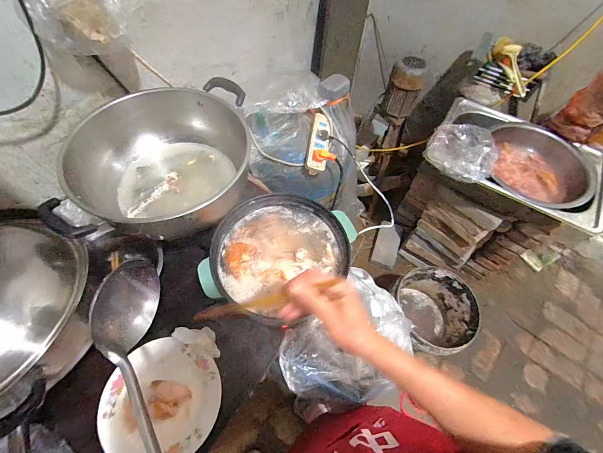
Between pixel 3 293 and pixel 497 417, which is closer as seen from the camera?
pixel 497 417

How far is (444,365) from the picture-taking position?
1.248m

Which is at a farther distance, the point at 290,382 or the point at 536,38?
the point at 536,38

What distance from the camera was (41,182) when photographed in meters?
0.610

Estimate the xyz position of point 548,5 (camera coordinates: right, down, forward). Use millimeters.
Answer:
(890, -793, 1045)

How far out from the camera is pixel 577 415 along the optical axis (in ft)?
3.725

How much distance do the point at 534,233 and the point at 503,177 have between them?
0.314m

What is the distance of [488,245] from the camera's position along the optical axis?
4.223 ft

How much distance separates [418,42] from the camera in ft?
4.525

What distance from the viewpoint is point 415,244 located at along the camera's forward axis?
1370 mm

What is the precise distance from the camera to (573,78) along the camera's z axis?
1166 mm

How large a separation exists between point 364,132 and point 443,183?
25.24 inches

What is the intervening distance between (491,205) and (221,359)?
37.85 inches

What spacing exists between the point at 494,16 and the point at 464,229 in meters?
0.883

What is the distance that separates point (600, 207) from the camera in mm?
852

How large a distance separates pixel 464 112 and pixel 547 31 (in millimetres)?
465

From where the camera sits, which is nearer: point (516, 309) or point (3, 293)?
point (3, 293)

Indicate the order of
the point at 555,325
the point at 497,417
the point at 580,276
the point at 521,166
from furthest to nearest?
1. the point at 580,276
2. the point at 555,325
3. the point at 521,166
4. the point at 497,417

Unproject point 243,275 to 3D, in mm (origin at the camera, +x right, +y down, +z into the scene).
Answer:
(-109, 93, 545)

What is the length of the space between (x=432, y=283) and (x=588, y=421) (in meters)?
0.784

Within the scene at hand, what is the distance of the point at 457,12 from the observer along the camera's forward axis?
4.102ft

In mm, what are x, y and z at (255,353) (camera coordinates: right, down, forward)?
(-91, 252, 576)

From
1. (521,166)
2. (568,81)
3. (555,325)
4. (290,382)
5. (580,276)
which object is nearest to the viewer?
(290,382)
